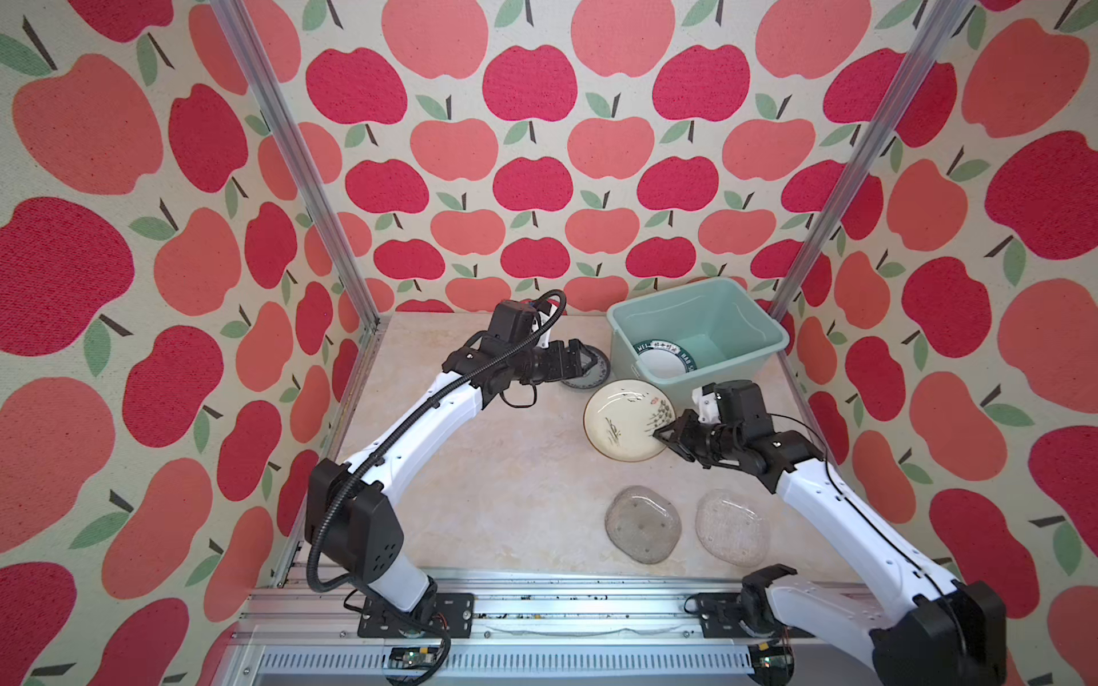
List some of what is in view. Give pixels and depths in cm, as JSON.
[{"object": "clear glass plate", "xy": [732, 526], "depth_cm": 85.7}, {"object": "grey glass plate", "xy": [642, 524], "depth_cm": 86.7}]
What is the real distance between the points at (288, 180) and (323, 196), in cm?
7.6
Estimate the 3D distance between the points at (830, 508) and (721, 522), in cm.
40.4
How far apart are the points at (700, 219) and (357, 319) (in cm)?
98.7
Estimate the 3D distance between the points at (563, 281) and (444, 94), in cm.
52.4
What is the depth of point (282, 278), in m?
0.866
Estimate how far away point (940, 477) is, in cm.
72.6
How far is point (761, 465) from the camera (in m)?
0.568
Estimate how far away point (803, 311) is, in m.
1.133
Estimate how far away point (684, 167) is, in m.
0.947
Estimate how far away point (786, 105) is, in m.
0.844
